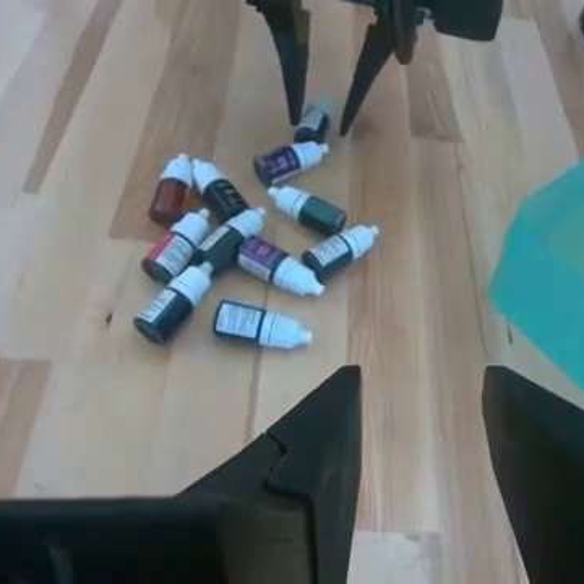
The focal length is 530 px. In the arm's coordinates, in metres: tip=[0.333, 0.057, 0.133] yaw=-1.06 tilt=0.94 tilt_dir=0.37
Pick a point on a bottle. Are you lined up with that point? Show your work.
Bottle: pixel (297, 203)
Where the gripper would land, going straight down: (330, 516)
Gap right in the picture ≈ -0.029 m
Gap up in the picture ≈ 0.165 m
Picture right, in the arm's axes = (cos(yaw), sin(yaw)) = (cos(-1.06), sin(-1.06)) = (0.489, -0.872)
Picture up, in the arm's axes = (-sin(yaw), cos(yaw)) = (0.872, 0.489)
Move = gap right × picture right + gap up × picture up = -0.029 × (0.489, -0.872) + 0.165 × (0.872, 0.489) = (0.130, 0.106) m
Target = tip + move = (0.333, 0.057) + (0.130, 0.106) = (0.463, 0.163) m
Length of the move = √(0.130² + 0.106²) = 0.168 m
Lined up (within 0.02 m)? 0.168 ≥ 0.02, so no
